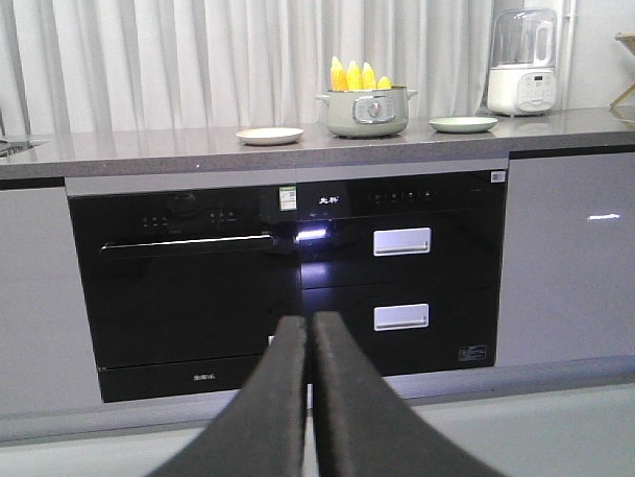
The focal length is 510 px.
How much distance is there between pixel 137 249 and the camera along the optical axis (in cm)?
136.1

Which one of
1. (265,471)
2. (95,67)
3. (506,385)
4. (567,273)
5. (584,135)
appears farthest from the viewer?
(95,67)

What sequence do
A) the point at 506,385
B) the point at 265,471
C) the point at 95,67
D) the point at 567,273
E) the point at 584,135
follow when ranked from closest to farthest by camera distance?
the point at 265,471
the point at 584,135
the point at 567,273
the point at 506,385
the point at 95,67

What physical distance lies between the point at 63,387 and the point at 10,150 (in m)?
0.689

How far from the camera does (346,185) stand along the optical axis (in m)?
1.390

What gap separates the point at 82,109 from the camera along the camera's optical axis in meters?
1.846

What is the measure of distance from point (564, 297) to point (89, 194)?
1375 millimetres

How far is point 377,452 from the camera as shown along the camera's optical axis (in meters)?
0.067

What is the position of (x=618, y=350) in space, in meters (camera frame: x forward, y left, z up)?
(1.673, -0.943, -0.349)

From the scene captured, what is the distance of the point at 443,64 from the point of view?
1940 mm

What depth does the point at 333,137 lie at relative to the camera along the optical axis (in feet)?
5.059

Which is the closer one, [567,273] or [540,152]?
[540,152]

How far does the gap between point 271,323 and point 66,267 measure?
0.567 meters

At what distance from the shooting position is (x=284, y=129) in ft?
5.093

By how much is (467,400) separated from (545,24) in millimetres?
1272

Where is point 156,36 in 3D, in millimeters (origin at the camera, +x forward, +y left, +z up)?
(1793, 563, 710)

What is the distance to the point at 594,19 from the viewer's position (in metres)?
1.936

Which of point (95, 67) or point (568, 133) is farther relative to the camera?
point (95, 67)

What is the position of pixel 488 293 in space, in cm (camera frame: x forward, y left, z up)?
(155.1, -50.3, -16.2)

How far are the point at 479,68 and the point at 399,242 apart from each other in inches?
35.23

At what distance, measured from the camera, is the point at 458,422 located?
1.561 meters

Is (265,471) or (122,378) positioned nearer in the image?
(265,471)

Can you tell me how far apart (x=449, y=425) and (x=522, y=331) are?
14.10 inches
